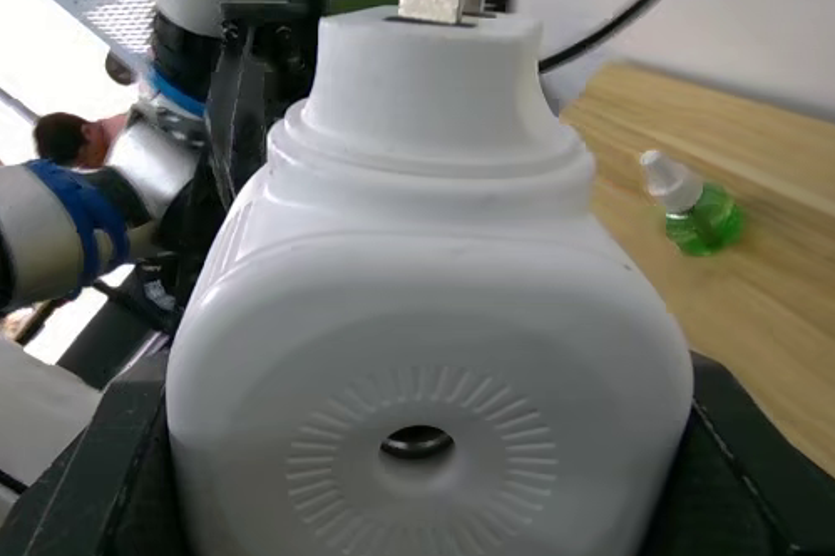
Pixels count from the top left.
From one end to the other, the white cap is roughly 46 millimeters.
